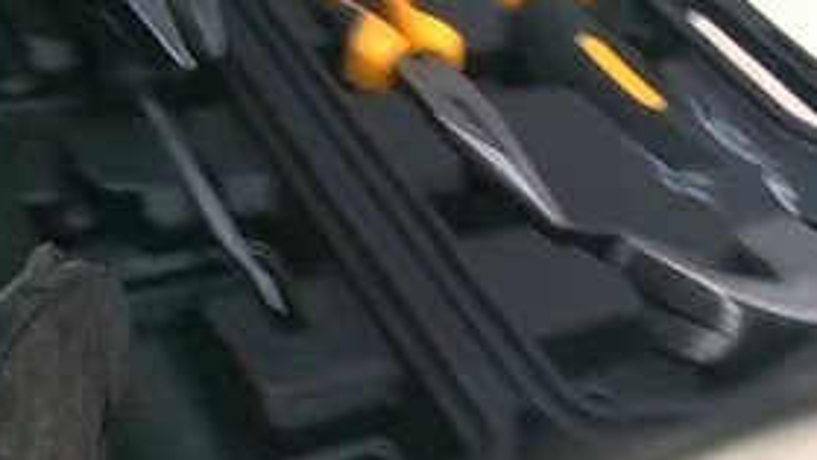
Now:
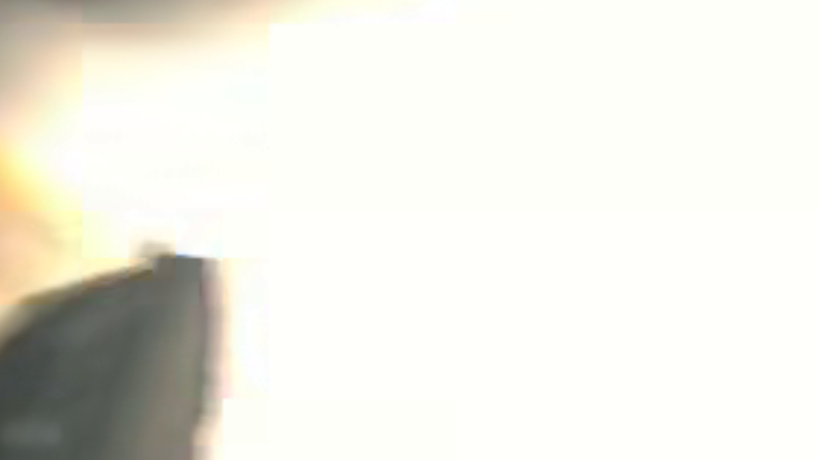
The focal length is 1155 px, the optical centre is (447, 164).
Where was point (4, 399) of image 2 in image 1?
on the gripper
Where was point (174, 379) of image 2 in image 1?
on the gripper
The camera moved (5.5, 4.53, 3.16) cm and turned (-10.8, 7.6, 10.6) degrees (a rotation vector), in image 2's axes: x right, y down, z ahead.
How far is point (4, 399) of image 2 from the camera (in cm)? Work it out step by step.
Match in image 1: it moves with the camera, so can't triangulate
Depth ≈ 7.0 cm
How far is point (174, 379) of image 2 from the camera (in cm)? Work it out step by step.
Match in image 1: it moves with the camera, so can't triangulate
Depth ≈ 8.4 cm
